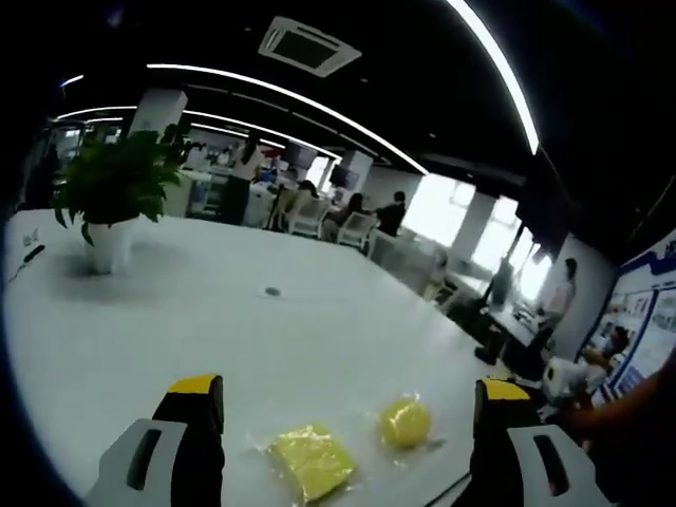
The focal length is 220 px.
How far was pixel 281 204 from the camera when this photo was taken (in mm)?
3057

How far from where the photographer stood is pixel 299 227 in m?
2.839

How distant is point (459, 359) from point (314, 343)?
1.479 feet

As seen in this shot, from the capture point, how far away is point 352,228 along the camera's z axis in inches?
124.24

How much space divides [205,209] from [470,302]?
3.398 meters

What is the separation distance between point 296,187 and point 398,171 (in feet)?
12.052

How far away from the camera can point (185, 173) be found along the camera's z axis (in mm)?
2148

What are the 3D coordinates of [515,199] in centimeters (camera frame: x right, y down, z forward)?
(348.6, -161.0, 353.1)

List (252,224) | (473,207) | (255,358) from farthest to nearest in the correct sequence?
1. (473,207)
2. (252,224)
3. (255,358)

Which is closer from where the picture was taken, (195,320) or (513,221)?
(195,320)

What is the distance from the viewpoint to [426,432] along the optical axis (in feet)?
0.867

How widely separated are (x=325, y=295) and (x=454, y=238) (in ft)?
15.445

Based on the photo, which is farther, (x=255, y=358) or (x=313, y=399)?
(x=255, y=358)

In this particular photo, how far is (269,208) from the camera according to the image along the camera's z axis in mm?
3060

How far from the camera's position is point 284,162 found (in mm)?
2881

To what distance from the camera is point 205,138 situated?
13.691 ft

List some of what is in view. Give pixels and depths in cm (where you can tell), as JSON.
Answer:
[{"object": "small dark disc", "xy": [271, 292], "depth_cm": 55.7}, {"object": "round block", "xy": [405, 423], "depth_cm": 27.2}, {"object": "potted green plant", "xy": [111, 195]}, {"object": "white table", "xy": [211, 329], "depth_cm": 34.5}, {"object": "square block", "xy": [311, 461], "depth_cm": 17.7}]

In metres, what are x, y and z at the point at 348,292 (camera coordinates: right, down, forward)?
(-0.006, 0.054, 0.747)
